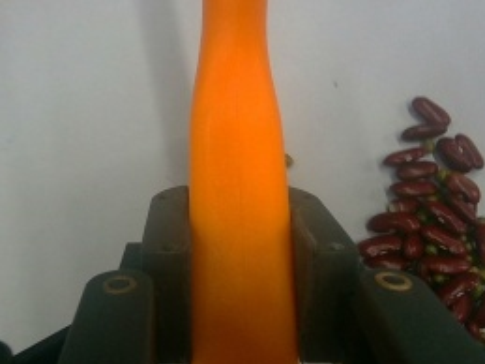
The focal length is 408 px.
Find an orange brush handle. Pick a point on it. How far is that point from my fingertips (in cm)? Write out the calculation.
Where the fingertips would meet: at (233, 256), depth ≈ 11.2 cm
Orange brush handle: at (242, 245), depth ≈ 8.2 cm
Ahead = object depth - fingertip depth = 8.2 - 11.2 = -3.0 cm
Right of the fingertips ≈ -0.1 cm
Down from the fingertips ≈ -0.4 cm
Total distance = √(ahead² + right² + down²) = √((-3.0)² + (-0.1)² + (-0.4)²) = 3.0 cm
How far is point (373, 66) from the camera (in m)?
0.162
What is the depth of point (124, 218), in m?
0.159
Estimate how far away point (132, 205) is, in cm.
16.0
